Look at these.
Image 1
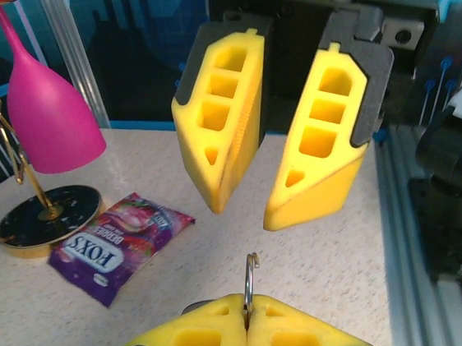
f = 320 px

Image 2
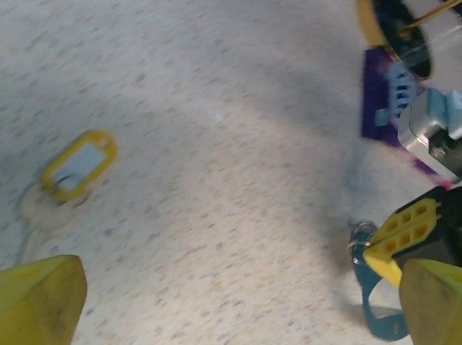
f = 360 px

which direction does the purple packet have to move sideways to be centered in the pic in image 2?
left
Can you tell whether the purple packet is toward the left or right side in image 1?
left
